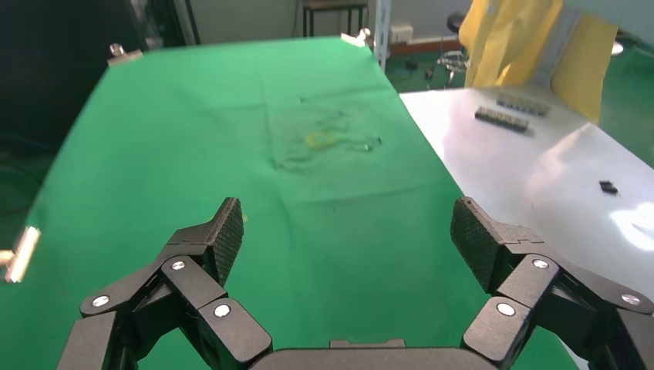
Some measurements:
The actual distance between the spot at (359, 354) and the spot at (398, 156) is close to 19 in.
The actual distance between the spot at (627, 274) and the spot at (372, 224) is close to 16 in.
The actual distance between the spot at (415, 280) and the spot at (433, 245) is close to 2 in.
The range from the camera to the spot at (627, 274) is 20 in.
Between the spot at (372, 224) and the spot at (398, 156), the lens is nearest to the spot at (372, 224).
